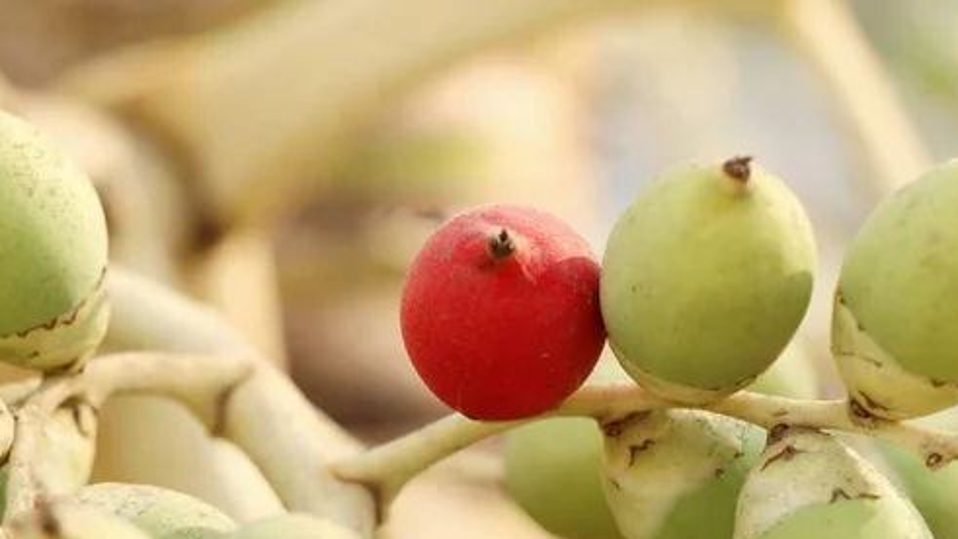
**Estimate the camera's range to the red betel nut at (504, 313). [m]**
Estimated at 0.237m.

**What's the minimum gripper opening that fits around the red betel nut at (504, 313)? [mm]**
About 16mm.

